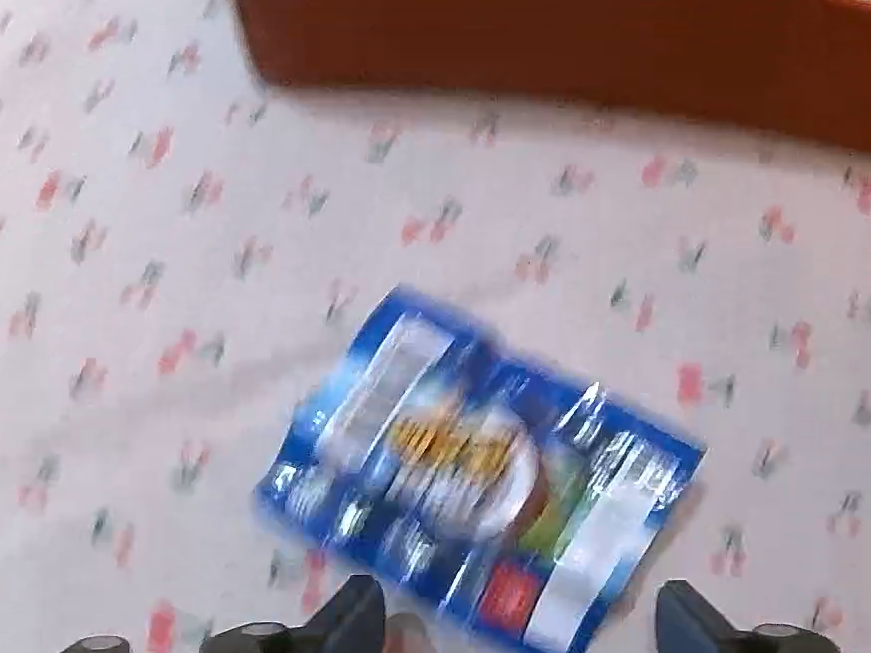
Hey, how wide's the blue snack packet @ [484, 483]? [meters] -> 0.090m
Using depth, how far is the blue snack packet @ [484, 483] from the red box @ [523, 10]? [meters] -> 0.142m
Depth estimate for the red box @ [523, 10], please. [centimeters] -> 20.2cm
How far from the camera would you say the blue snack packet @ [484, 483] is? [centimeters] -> 18.0cm
